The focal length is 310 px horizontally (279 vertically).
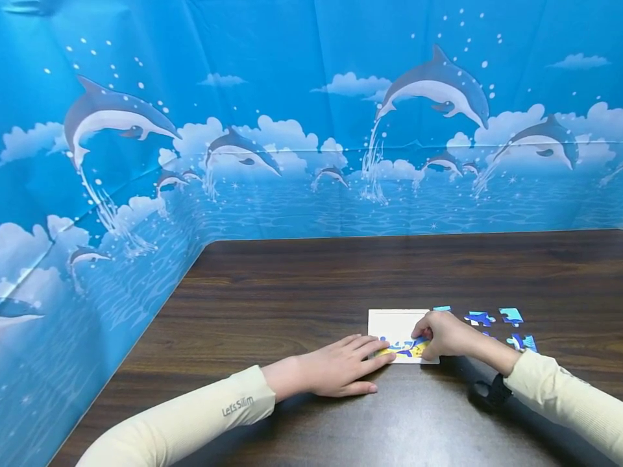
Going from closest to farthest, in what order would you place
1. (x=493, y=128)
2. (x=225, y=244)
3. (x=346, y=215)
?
(x=493, y=128), (x=346, y=215), (x=225, y=244)

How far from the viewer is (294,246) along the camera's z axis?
77.5 centimetres

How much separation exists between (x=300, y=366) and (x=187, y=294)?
0.371 metres

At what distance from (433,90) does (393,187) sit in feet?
0.705

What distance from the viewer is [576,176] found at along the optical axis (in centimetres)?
54.9

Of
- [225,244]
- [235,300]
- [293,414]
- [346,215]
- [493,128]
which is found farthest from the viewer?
[225,244]

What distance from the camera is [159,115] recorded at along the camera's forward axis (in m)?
0.617

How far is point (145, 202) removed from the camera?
25.01 inches

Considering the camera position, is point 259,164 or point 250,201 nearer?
point 259,164

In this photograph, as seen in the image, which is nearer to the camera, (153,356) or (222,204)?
(153,356)

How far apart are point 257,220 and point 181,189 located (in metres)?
0.176

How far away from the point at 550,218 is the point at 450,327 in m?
0.449

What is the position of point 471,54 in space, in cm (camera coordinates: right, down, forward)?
(25.2, -31.5, 45.6)

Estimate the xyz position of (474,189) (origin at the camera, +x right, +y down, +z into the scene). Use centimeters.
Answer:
(34.0, -10.2, 60.5)

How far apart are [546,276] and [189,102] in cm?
76.7

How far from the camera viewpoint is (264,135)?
621 mm

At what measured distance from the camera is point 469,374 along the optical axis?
424 millimetres

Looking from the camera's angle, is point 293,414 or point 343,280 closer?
point 293,414

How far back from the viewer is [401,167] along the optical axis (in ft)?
1.995

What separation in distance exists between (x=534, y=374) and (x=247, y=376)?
0.328 metres

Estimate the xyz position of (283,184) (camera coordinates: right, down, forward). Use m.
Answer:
(-0.060, -0.120, 0.687)

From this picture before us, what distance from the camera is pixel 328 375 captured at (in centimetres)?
40.8

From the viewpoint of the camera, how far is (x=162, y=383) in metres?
0.520
